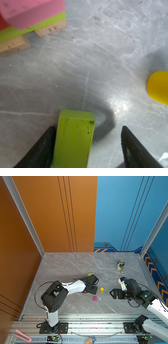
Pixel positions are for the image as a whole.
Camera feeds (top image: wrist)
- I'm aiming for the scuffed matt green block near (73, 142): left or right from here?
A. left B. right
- A
